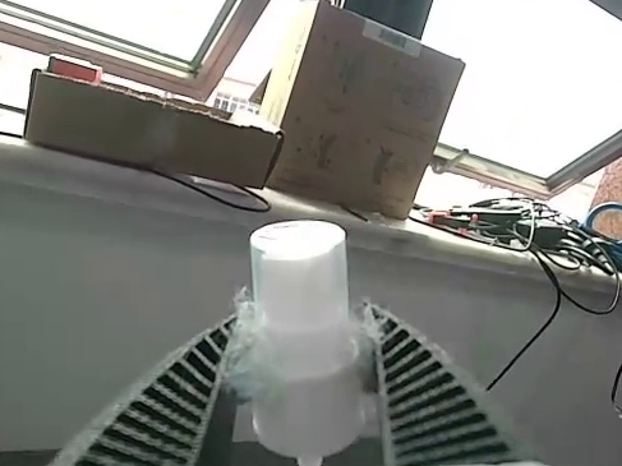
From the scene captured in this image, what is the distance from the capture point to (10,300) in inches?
17.24

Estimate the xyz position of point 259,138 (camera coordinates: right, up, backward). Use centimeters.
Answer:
(-3.9, 7.2, -44.1)

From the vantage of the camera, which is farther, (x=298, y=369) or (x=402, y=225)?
(x=402, y=225)

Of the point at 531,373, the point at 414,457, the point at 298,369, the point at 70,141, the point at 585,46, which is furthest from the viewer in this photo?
the point at 585,46

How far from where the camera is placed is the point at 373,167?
578 millimetres

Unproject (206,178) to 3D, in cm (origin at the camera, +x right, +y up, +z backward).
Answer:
(-8.1, 4.2, -44.2)

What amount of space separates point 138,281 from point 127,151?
0.405ft

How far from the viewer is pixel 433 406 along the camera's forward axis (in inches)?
3.78

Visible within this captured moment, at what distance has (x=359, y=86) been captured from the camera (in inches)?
21.26

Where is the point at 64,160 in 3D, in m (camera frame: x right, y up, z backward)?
(-0.171, 0.050, -0.394)

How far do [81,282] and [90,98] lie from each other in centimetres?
15.4

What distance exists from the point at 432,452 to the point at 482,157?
1.217 meters

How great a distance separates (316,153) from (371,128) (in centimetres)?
6.1

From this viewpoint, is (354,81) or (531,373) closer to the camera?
(354,81)

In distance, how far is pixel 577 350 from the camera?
2.579 feet

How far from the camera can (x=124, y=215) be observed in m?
0.460

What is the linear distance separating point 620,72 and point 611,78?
0.017 m

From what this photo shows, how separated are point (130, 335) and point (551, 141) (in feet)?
3.283

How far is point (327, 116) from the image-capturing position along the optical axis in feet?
1.765

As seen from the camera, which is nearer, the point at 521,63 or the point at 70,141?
the point at 70,141

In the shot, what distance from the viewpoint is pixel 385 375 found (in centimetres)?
10.6

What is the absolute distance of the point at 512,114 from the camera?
1.119 m

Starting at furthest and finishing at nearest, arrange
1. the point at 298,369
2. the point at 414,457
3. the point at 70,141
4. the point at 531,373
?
the point at 531,373, the point at 70,141, the point at 298,369, the point at 414,457
